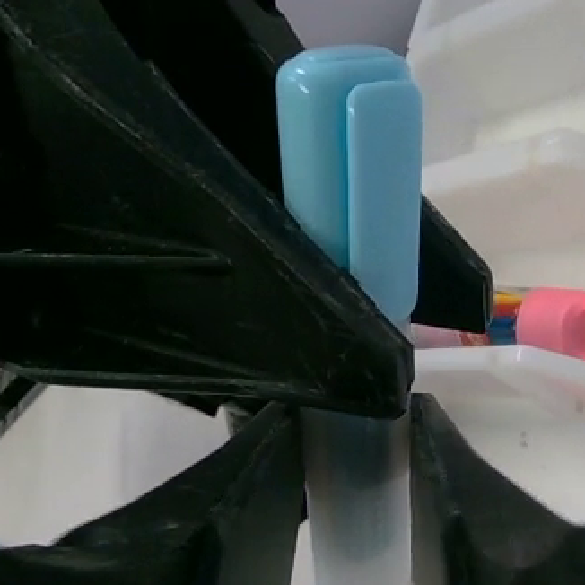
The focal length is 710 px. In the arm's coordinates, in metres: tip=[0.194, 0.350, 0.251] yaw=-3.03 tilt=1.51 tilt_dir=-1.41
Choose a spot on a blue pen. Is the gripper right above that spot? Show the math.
Blue pen: at (345, 99)
Spot straight below the gripper: (356, 408)
Offset right in the image: about 0.042 m
Offset up in the image: about 0.017 m
Image right, in the arm's axes = (cos(yaw), sin(yaw)) = (cos(-3.03), sin(-3.03)) = (-0.994, -0.111)
Image up, in the arm's axes = (-sin(yaw), cos(yaw)) = (0.111, -0.994)
Move = offset right * image right + offset up * image up = 0.042 * (-0.994, -0.111) + 0.017 * (0.111, -0.994) = (-0.040, -0.022) m
Goal = tip + move = (0.194, 0.350) + (-0.040, -0.022) = (0.154, 0.328) m
Distance to move = sqrt((-0.040)^2 + (-0.022)^2) = 0.046 m
Lined up (within 0.02 m)? 0.046 >= 0.02, so no
